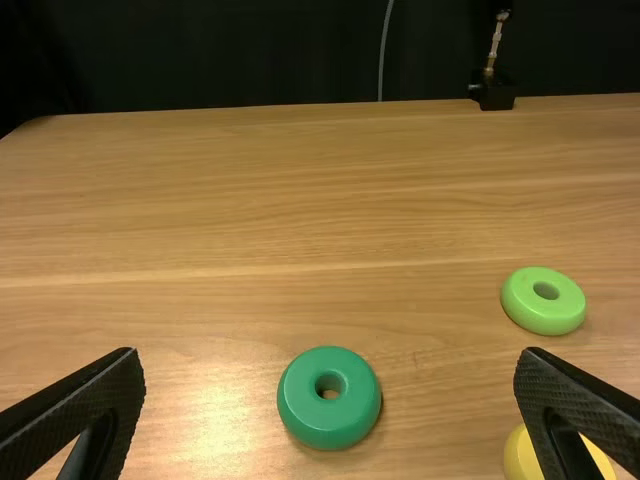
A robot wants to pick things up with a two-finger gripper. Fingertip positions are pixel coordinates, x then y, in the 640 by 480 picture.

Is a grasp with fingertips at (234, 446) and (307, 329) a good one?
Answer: No

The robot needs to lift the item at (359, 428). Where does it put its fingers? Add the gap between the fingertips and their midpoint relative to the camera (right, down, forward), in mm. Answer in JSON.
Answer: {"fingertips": [[260, 404], [396, 401]], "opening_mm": 78, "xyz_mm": [3, 94, 222]}

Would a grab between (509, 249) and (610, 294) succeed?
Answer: No

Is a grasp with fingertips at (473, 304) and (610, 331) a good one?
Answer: Yes

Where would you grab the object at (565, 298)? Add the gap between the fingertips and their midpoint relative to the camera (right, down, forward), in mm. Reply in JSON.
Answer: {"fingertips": [[486, 283], [597, 333]], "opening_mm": 75, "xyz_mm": [151, 48, 272]}

